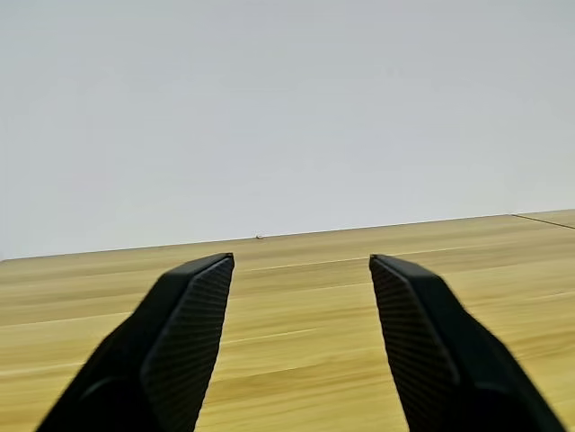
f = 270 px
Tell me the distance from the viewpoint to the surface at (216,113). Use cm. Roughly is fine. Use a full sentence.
Measured from the camera, the surface at (216,113) is 68 cm away.
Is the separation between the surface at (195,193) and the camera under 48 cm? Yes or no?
no
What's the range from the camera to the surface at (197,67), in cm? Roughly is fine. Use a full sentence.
The distance from the camera to the surface at (197,67) is 64 cm.
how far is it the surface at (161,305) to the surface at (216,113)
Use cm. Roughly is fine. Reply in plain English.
Straight-line distance, the surface at (161,305) to the surface at (216,113): 71 cm.
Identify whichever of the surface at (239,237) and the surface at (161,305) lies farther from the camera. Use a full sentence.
Between the surface at (239,237) and the surface at (161,305), the more distant from the lens is the surface at (239,237).
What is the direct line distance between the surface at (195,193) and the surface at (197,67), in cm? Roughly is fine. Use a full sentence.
From the surface at (195,193) to the surface at (197,67) it is 30 cm.
